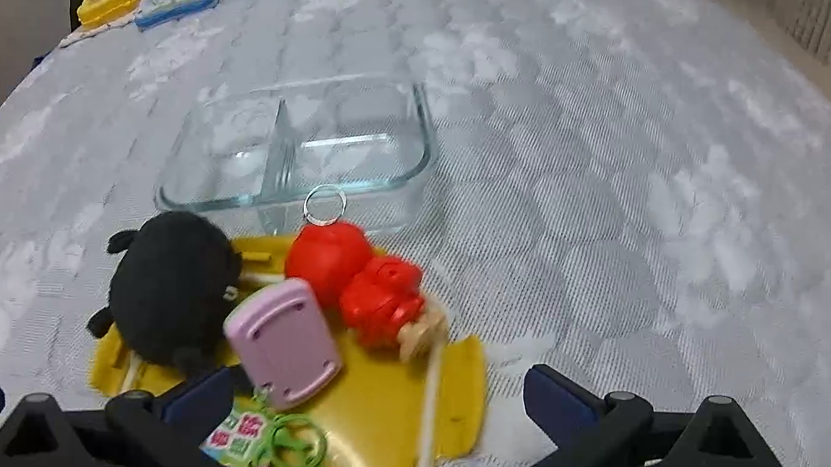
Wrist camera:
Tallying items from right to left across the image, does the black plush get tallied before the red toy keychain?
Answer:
No
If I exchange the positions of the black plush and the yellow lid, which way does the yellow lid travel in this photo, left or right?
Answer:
Left
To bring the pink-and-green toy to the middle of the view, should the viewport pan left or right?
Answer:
Left
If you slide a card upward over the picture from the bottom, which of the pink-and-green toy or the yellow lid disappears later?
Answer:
The pink-and-green toy
